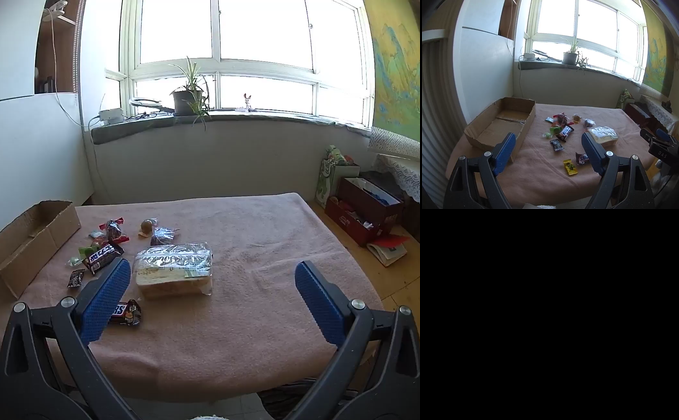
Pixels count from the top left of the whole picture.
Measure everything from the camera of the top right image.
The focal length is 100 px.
Operator: What's the distance to the dark bar near (x=565, y=132) from the camera position?
Robot: approx. 31.7 cm
Operator: What's the distance to the dark small packet near (x=557, y=145) from the camera position?
Robot: approx. 27.5 cm
Operator: What's the distance to the spot at (x=599, y=46) from the camera position?
Robot: approx. 132.2 cm
Operator: What's the distance to the yellow packet near (x=570, y=167) from the camera position?
Robot: approx. 21.2 cm
Operator: What's the distance to the empty cardboard box near (x=512, y=119) from the camera position?
Robot: approx. 37.5 cm
Operator: What's the distance to the spot at (x=565, y=47) from the camera position?
Robot: approx. 136.4 cm
